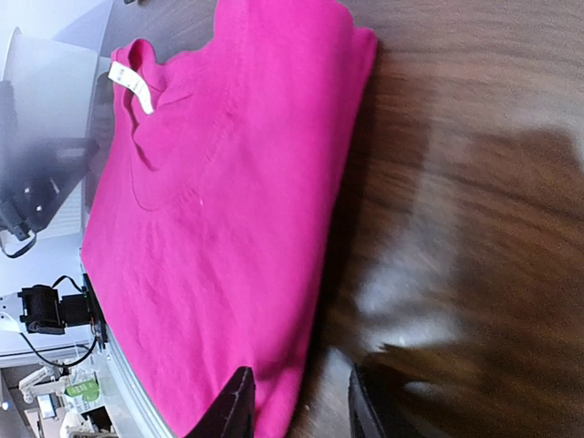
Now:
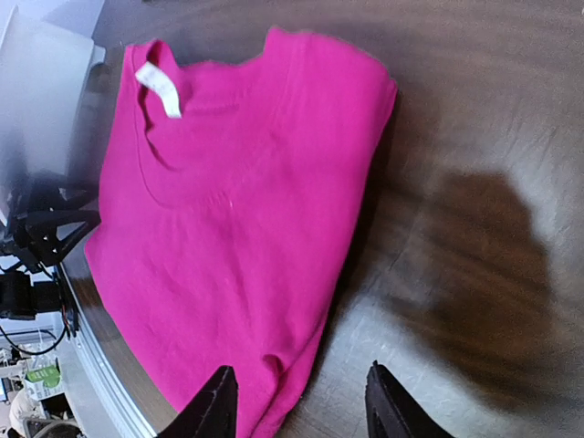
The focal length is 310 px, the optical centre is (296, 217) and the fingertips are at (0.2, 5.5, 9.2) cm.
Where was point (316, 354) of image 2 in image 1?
[307, 358]
